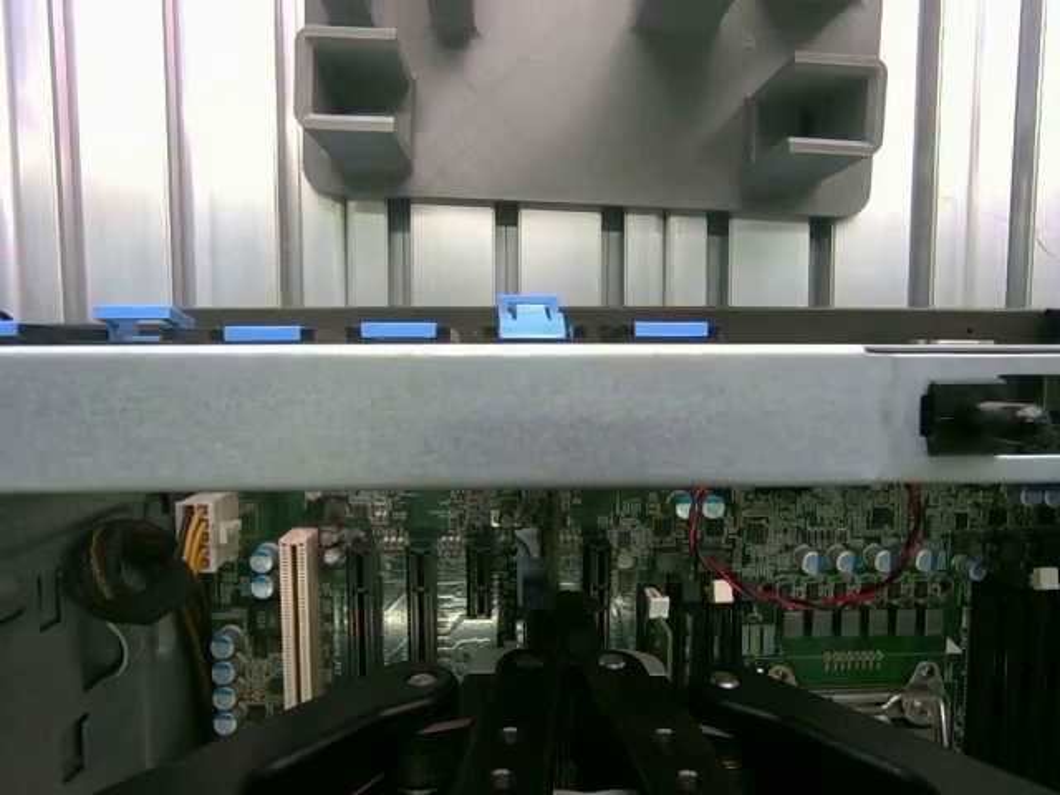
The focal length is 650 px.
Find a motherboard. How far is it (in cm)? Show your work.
Position in the image: (406, 575)
Edge pixels: (211, 616), (973, 616)
Apparent size = 973 - 211 = 762 px
Physical size: about 27.5 cm
Distance = focal length * physical size / apparent size = 650 * 27.5 / 762 = 23.5 cm
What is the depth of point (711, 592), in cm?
21.8
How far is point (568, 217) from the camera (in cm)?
24.5
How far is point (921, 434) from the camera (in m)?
0.08
